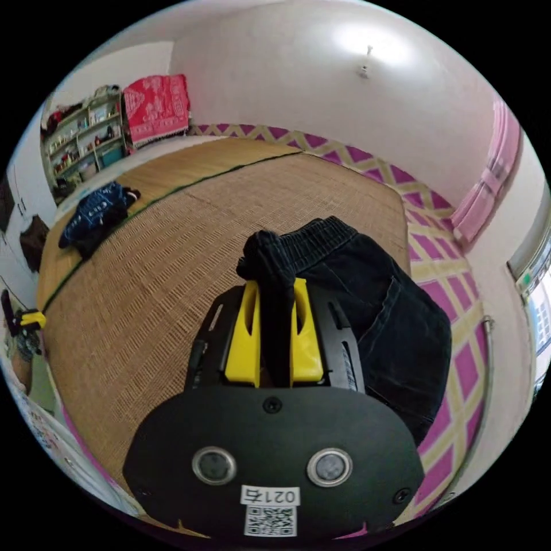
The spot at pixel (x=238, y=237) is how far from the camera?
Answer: 44.0 centimeters
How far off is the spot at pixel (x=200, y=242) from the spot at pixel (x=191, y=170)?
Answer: 67.4 centimeters
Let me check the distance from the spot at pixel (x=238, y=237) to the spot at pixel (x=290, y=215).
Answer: 21.8 centimeters
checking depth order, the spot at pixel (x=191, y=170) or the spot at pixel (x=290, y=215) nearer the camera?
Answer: The spot at pixel (x=290, y=215)
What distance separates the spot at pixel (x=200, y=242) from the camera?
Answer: 41.0 centimeters
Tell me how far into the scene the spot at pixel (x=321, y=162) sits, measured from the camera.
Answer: 118.0 centimeters
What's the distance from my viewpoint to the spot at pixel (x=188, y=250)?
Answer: 38.9 centimeters
